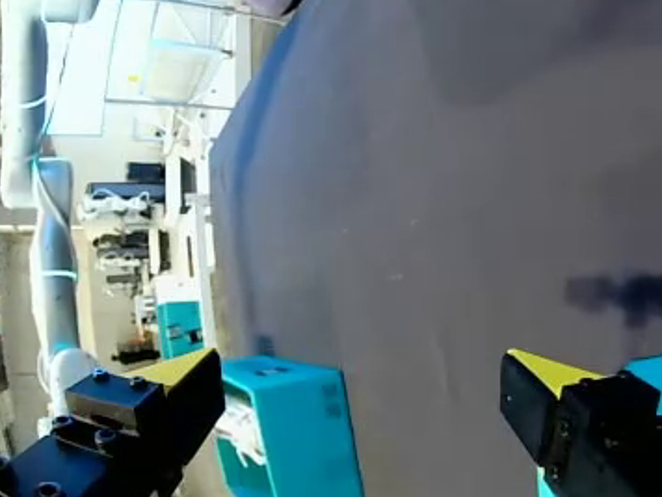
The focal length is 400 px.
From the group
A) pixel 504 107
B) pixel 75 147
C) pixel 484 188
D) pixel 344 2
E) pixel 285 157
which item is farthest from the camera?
pixel 75 147

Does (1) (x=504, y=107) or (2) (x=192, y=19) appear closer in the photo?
(1) (x=504, y=107)

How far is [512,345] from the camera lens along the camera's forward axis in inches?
12.44

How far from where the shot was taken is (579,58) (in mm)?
236

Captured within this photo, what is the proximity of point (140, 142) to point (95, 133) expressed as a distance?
2.857m

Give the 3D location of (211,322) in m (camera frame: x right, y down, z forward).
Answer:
(-0.509, 0.320, 1.598)

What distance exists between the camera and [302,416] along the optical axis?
518 millimetres

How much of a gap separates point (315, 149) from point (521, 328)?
1.374 ft

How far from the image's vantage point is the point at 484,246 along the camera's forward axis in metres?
0.340

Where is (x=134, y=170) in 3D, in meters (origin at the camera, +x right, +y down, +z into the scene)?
(-2.239, -0.827, 4.004)

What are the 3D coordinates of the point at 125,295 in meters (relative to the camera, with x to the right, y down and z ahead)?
(-3.282, 0.804, 5.658)

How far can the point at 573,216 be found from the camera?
260 millimetres

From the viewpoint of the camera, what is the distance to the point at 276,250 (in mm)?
753

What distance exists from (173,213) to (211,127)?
99.1 centimetres

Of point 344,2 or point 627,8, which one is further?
point 344,2

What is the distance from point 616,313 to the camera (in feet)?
0.757

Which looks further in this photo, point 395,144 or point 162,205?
point 162,205

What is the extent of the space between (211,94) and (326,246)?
11.601 feet

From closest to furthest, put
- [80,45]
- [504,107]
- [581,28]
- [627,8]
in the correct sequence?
[627,8] < [581,28] < [504,107] < [80,45]

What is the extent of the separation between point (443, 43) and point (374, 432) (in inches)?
19.47

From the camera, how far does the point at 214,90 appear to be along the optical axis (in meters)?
3.464

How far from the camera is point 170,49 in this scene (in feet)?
10.328

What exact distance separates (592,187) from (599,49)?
0.109 m
